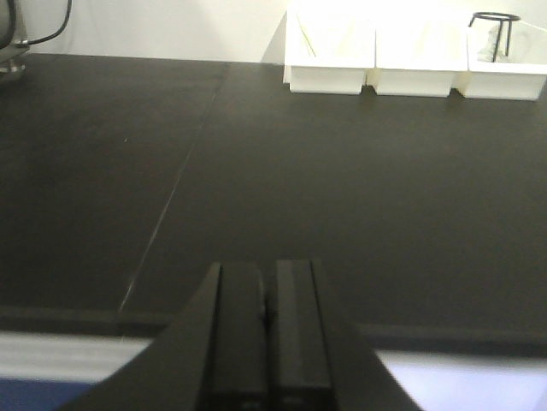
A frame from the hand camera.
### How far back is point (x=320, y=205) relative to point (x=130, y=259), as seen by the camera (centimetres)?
~8.2 centimeters

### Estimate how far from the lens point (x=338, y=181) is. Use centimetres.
~49.7 centimeters

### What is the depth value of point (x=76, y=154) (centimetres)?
~54.2 centimeters

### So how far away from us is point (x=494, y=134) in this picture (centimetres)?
~62.6 centimeters

